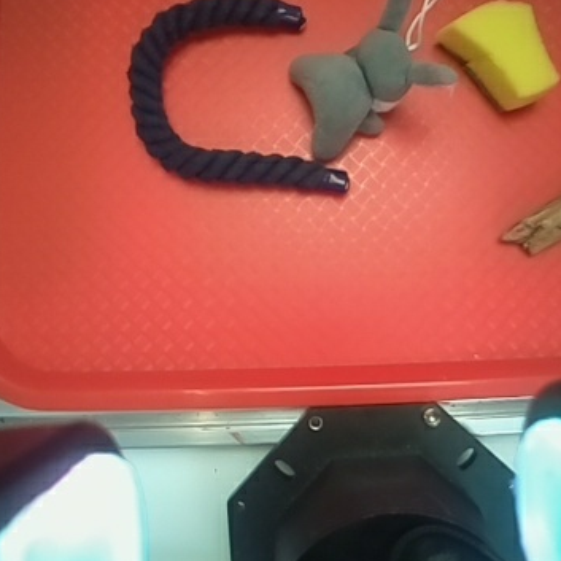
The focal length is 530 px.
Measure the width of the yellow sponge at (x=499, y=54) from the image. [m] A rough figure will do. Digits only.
0.04
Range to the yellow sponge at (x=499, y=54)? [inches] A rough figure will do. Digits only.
11
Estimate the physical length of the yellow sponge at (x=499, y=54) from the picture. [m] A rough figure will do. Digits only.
0.06
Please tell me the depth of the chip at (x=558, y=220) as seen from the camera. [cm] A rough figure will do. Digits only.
28
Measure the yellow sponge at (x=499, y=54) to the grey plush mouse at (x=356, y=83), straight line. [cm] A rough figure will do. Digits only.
8
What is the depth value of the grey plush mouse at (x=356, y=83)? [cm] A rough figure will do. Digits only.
26
